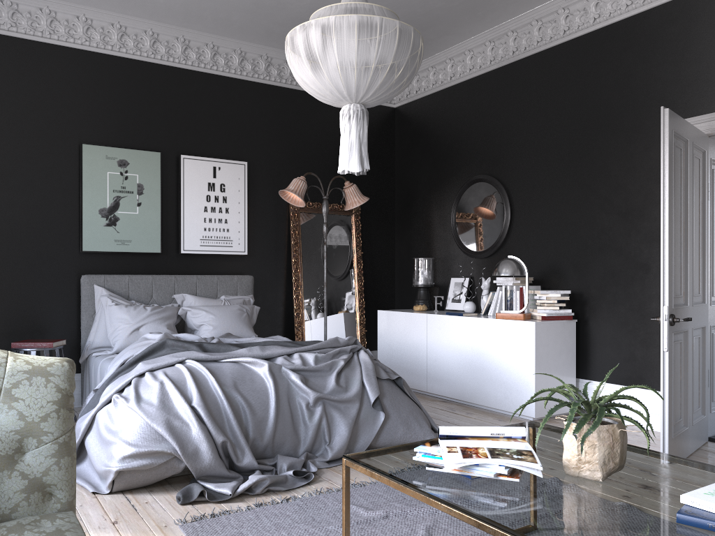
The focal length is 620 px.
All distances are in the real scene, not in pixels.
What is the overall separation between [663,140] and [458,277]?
3.34m

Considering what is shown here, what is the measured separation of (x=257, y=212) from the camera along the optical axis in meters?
7.13

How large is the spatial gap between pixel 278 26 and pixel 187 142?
1562 millimetres

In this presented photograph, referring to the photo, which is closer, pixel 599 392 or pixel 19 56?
pixel 599 392

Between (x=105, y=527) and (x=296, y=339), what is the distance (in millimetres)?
4157

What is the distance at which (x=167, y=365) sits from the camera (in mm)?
4198

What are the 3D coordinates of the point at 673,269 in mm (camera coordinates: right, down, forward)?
(2075, -74, 4066)

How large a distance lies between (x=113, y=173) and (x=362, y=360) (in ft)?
11.0

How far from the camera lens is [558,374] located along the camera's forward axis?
18.2 feet

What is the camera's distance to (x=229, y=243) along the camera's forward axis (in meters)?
6.89

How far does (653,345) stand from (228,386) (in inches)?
138

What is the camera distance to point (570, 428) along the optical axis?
2.15 metres

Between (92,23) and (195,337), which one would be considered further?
(92,23)

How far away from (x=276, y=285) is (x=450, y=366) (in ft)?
7.44

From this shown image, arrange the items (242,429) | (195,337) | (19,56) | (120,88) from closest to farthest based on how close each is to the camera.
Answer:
(242,429) → (195,337) → (19,56) → (120,88)

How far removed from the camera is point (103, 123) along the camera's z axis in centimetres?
622

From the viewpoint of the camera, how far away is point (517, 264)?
18.6 feet

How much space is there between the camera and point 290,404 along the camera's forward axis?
426cm

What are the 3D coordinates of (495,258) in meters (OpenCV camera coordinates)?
(1.49, -0.24, 6.68)

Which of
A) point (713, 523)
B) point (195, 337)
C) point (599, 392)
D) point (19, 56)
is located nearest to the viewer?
point (713, 523)

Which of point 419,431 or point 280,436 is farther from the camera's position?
point 419,431

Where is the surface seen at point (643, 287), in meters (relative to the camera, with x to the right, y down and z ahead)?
(2.42, 0.06, 5.24)

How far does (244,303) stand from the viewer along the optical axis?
22.2 feet
